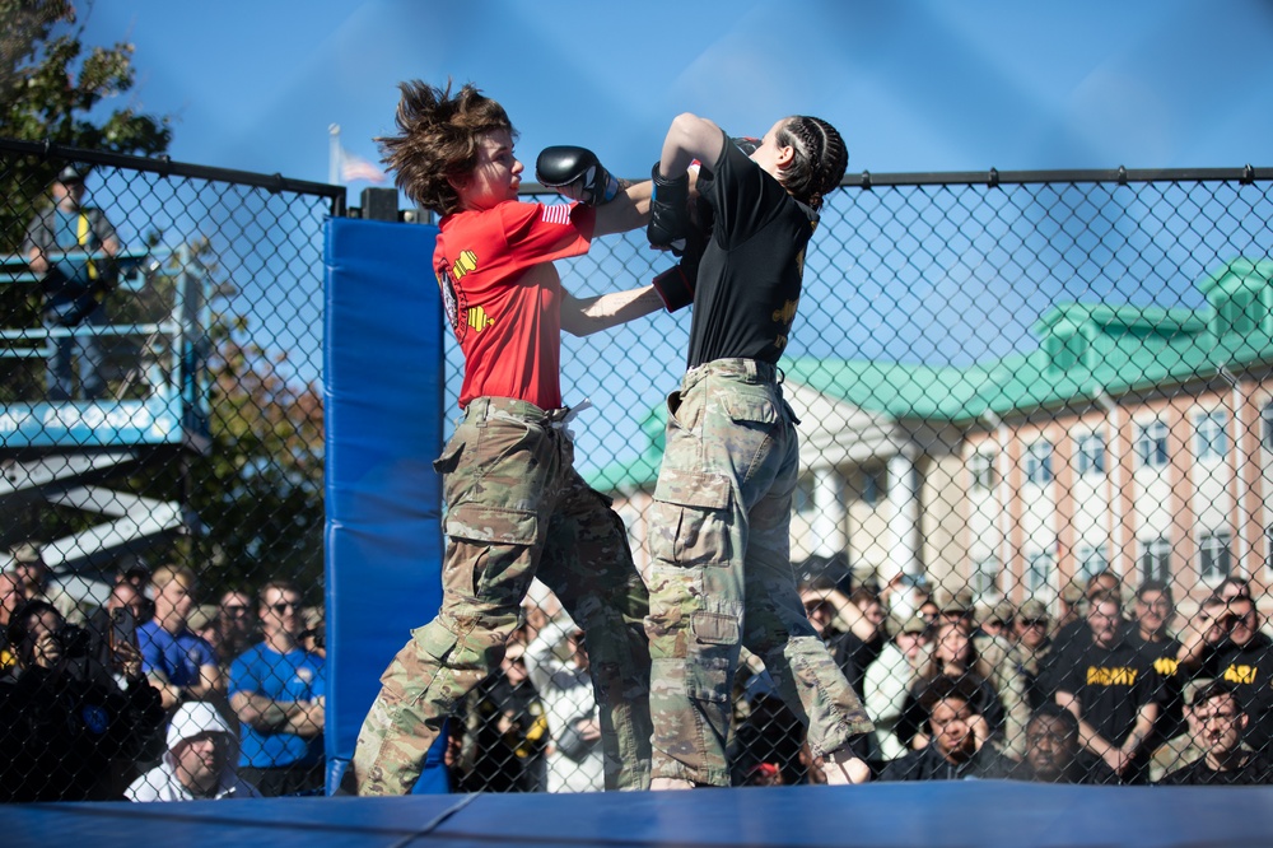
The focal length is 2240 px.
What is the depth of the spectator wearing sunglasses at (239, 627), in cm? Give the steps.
Edges: (232, 589), (227, 665)
Real size ≈ 33.4 cm
Apparent size = sqrt((232 - 227)^2 + (665 - 589)^2) = 76 px
Depth = focal length * real size / apparent size = 2240 * 33.4 / 76 = 984.4 cm
